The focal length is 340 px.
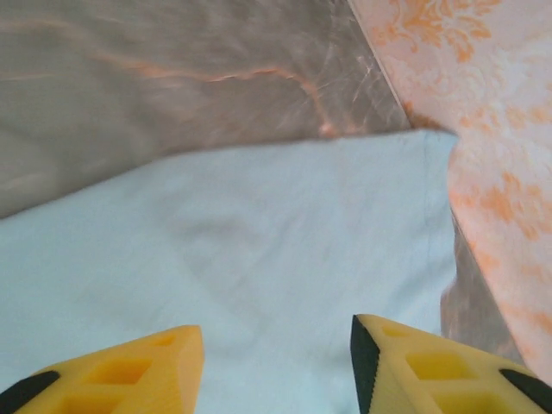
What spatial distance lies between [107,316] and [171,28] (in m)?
0.131

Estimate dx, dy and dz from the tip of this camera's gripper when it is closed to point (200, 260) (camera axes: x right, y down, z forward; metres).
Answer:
(-0.037, -0.008, 0.075)

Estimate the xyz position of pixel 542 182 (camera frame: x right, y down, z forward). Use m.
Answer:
(0.162, -0.015, 0.202)

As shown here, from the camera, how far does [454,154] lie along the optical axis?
0.759ft

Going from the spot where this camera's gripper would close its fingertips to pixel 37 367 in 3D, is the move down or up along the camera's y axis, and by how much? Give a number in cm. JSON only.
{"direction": "down", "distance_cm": 3.3}

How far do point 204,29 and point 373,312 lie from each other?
196mm

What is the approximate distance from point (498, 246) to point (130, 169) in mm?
271

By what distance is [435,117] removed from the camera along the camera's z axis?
221mm

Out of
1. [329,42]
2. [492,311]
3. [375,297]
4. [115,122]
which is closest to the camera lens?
[115,122]

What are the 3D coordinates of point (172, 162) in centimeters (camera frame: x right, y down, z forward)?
(-4.6, -2.1, 15.6)

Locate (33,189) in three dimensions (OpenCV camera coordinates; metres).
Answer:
(-0.095, -0.007, 0.133)

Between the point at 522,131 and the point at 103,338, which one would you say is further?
the point at 522,131

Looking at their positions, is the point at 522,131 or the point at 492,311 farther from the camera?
the point at 492,311

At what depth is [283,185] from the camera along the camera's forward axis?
0.183 m

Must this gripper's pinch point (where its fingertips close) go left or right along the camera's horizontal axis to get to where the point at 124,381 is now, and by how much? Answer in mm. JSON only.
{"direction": "left", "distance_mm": 33}

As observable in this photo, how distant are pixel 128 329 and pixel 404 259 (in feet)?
0.584

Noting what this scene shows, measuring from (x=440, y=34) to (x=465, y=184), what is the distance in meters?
0.109

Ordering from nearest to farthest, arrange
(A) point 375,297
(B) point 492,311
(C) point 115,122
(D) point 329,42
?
(C) point 115,122 < (D) point 329,42 < (A) point 375,297 < (B) point 492,311

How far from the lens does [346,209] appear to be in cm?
20.5

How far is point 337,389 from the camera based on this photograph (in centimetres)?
22.3

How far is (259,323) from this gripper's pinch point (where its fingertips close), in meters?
0.100

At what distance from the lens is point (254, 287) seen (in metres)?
0.184

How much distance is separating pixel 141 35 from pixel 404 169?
0.558 ft

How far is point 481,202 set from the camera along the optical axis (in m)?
0.246

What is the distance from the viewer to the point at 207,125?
0.161 m

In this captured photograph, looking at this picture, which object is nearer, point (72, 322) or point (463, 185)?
point (72, 322)

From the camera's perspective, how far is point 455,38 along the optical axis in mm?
178
